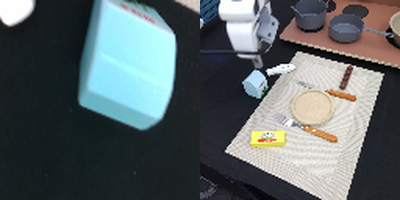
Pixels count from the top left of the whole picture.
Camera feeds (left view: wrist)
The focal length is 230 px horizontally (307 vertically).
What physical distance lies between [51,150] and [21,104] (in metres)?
0.040

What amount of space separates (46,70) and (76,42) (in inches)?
1.21

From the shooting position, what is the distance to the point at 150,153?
213 millimetres

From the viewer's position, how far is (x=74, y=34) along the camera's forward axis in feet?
0.609

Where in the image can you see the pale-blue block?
(129, 59)

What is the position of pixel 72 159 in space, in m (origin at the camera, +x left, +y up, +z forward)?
(0.025, -0.041, 0.209)

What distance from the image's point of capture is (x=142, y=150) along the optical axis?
21.2 centimetres

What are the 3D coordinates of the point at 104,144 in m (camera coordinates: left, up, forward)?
(-0.004, -0.030, 0.208)

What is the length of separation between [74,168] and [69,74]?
67 mm

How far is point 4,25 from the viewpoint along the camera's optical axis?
7.04 inches

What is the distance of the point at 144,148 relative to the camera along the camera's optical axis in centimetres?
21.2

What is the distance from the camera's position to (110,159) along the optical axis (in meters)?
0.212

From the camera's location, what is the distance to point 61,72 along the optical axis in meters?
0.191

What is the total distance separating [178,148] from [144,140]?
3.3 cm

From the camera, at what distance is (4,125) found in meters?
0.198
